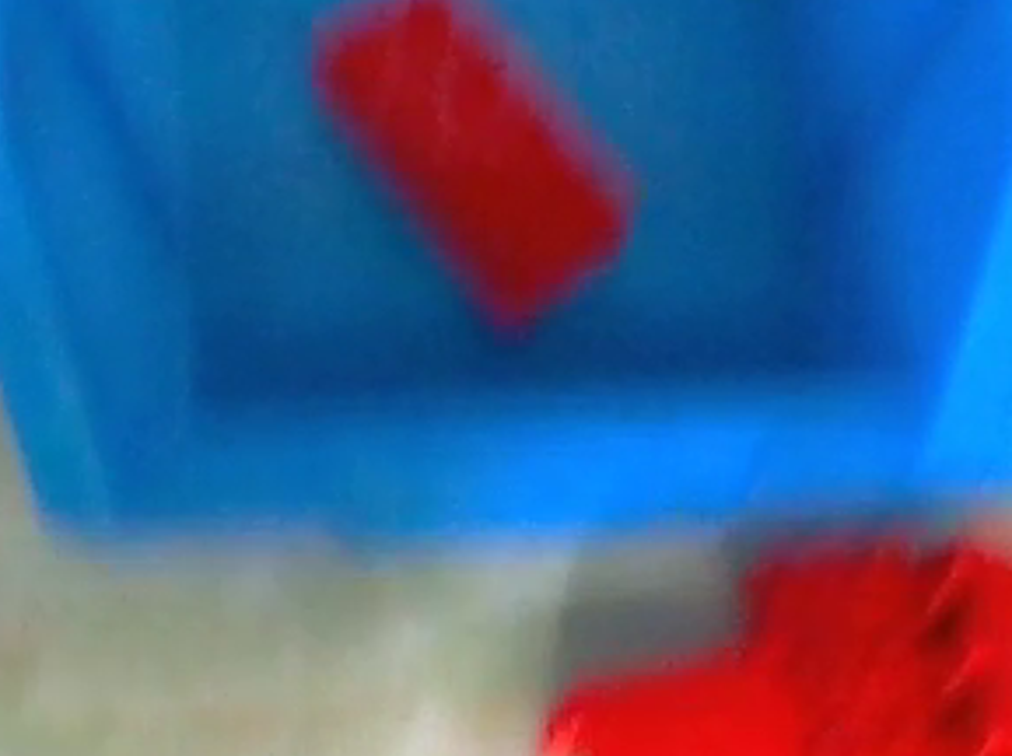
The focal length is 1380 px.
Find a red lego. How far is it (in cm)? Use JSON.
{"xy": [421, 78], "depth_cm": 26.6}
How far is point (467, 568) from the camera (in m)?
0.271
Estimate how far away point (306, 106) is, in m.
0.282
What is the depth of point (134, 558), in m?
0.262
